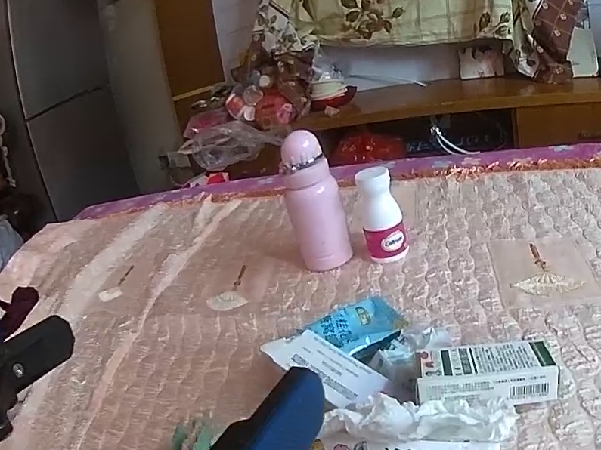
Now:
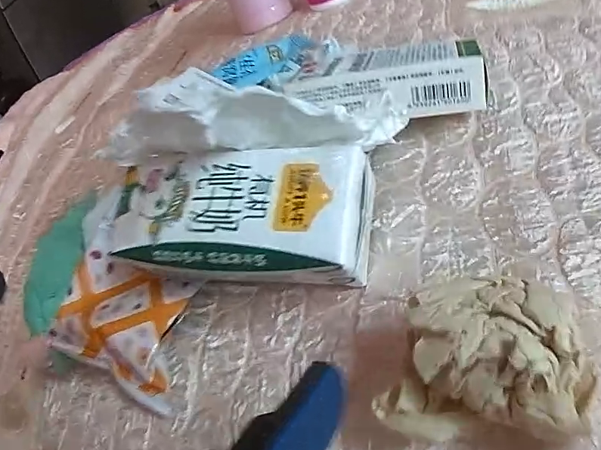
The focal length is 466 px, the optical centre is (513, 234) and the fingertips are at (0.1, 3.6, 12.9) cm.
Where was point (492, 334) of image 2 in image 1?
out of view
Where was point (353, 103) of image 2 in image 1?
[470, 397]
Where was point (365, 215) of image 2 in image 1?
out of view
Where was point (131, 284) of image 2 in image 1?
out of view
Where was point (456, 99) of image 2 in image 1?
[538, 394]
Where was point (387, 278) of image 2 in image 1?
out of view
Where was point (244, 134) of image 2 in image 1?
[419, 433]
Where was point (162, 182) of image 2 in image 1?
out of view
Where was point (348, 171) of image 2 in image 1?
out of view
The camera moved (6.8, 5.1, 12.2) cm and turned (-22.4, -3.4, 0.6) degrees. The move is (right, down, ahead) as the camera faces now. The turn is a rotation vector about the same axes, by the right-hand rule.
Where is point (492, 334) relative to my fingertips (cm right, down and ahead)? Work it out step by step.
Match in image 1: out of view, so can't triangulate
Depth by eye: about 12.2 cm
Right of the camera = (x - centre x) * depth / focal length = (492 - 513) * 12.2 / 466 = -0.5 cm
Down from the camera = (y - centre y) * depth / focal length = (334 - 234) * 12.2 / 466 = 2.6 cm
From the fingertips = (right, down, depth) - fingertips = (-0.5, 2.6, 12.2) - (0.1, 3.6, 12.9) = (-0.6, -1.0, -0.7) cm
Between the fingers? maybe
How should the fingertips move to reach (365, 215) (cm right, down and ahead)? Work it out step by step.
Match in image 1: out of view, so can't triangulate
Depth by eye: about 18.1 cm
Right of the camera: about -5.9 cm
Down from the camera: about -0.7 cm
From the fingertips = (right, down, depth) - fingertips = (-5.9, -0.7, 18.1) - (0.1, 3.6, 12.9) = (-6.0, -4.3, 5.2) cm
Between the fingers? no
